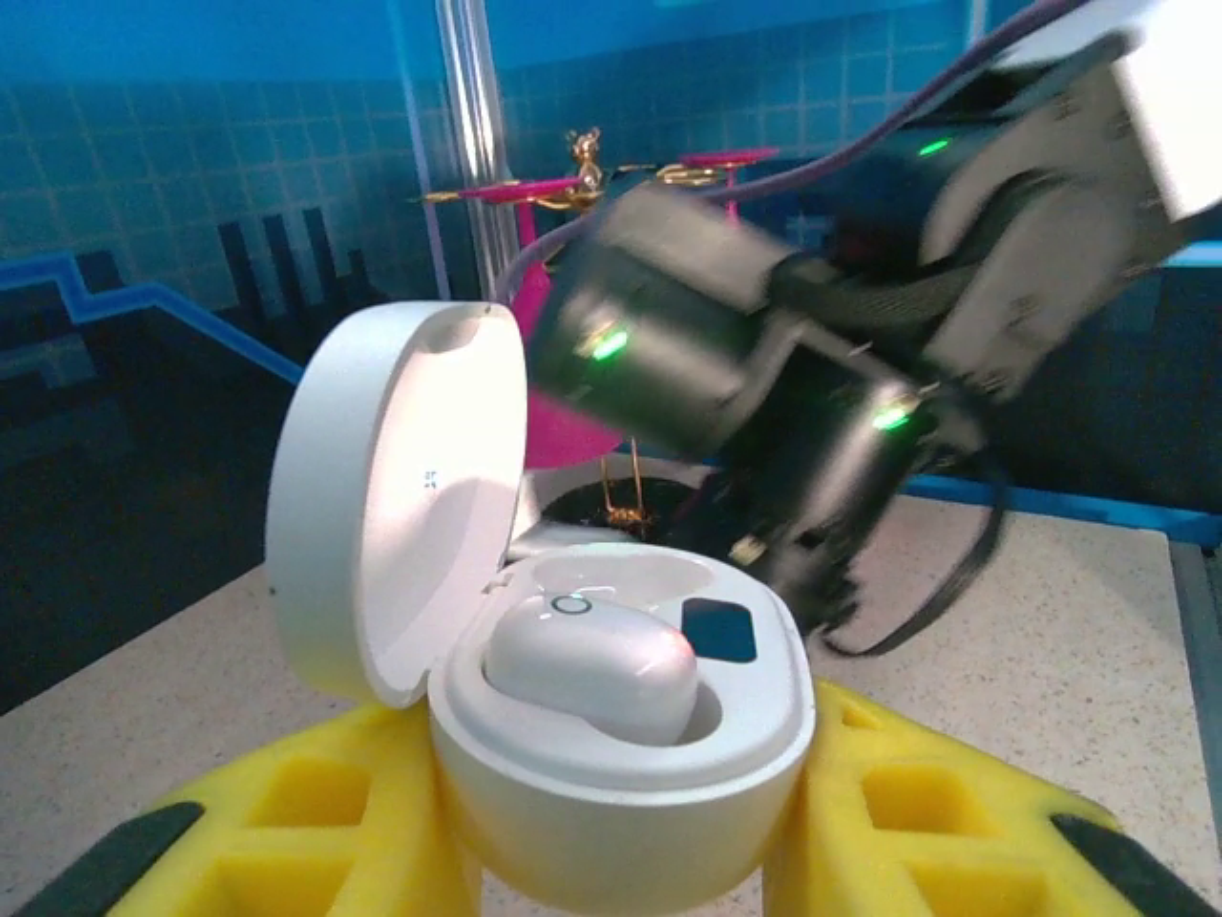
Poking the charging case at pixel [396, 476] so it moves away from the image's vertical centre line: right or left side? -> right
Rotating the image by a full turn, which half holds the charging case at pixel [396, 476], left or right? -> left
